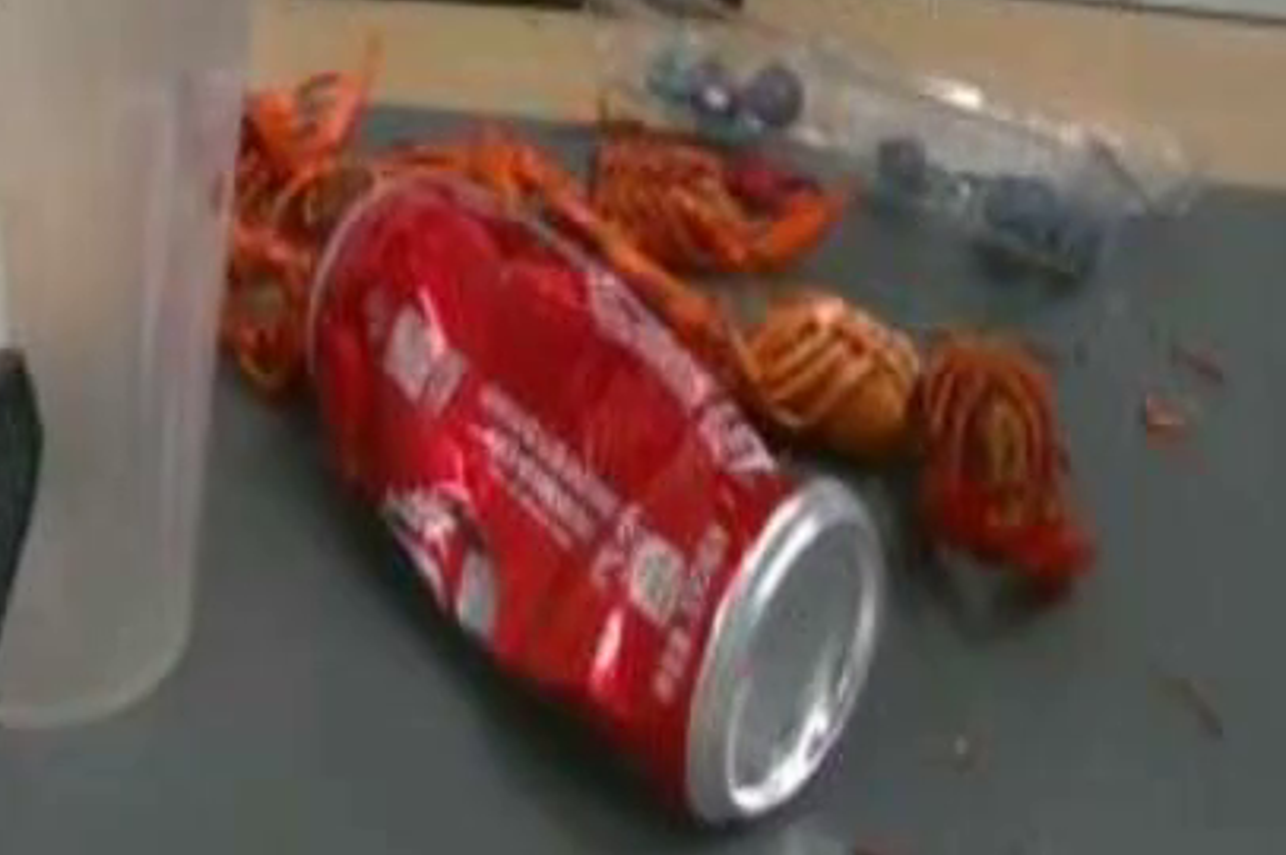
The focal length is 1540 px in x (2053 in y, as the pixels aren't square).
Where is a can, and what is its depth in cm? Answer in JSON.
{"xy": [574, 486], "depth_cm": 30.7}
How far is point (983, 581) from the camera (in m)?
0.372
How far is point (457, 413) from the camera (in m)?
0.332
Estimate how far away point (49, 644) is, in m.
0.294
